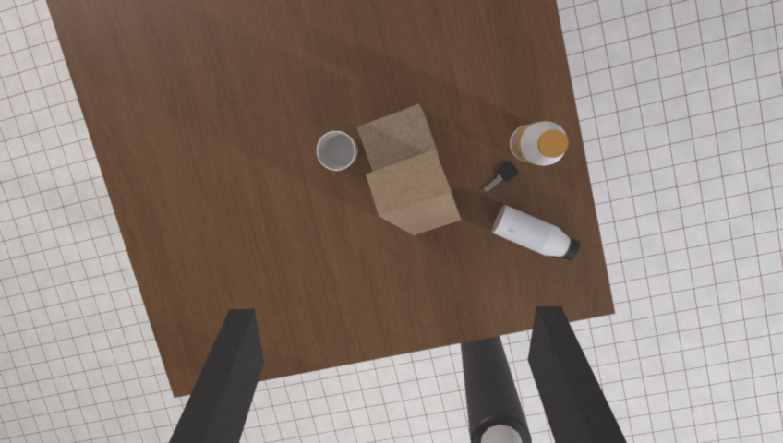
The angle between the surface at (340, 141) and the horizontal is 0 deg.
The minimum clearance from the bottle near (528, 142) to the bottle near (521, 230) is 6.3 centimeters.
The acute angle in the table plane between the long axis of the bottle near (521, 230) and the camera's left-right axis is 23 deg.
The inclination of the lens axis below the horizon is 79 deg.
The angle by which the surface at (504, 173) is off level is 1 deg.
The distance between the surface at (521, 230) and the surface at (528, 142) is 13.8 centimeters.
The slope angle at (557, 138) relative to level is 0 deg.
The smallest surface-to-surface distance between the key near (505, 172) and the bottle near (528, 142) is 0.9 centimeters.
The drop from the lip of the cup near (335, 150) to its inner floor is 3.9 centimeters.
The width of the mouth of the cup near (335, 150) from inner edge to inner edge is 5.0 centimeters.
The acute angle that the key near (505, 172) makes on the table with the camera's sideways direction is 41 deg.
